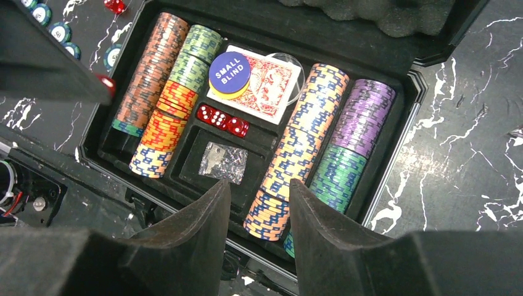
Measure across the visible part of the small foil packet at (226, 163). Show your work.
Actual span ≈ 5.3 cm
Opposite edges: (202, 157), (245, 168)
Apparent span = √((245 - 202)² + (168 - 157)²) = 44 px
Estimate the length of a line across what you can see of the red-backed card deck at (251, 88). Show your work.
Actual span ≈ 6.3 cm
Opposite edges: (242, 111), (264, 56)
Apparent span = √((264 - 242)² + (111 - 56)²) = 59 px
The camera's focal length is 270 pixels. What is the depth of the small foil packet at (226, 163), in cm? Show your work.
Distance = focal length × actual span / apparent span = 270 × 5.3 / 44 = 32.5 cm
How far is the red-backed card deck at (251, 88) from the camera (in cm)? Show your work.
Distance = focal length × actual span / apparent span = 270 × 6.3 / 59 = 28.8 cm
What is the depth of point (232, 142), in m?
0.299
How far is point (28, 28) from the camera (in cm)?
18.0
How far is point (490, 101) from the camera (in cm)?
26.0
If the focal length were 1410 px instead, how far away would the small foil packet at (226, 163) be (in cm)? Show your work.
Distance = focal length × actual span / apparent span = 1410 × 5.3 / 44 = 169.8 cm
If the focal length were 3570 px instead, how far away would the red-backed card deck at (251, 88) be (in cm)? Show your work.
Distance = focal length × actual span / apparent span = 3570 × 6.3 / 59 = 381.2 cm
